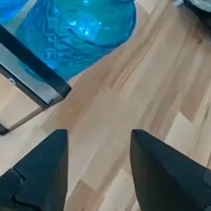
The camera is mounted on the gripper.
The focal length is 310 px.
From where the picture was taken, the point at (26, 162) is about 0.08 m away.
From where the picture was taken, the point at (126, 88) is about 0.49 m away.
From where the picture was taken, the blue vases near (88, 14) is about 0.18 m away.
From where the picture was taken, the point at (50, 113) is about 0.41 m away.
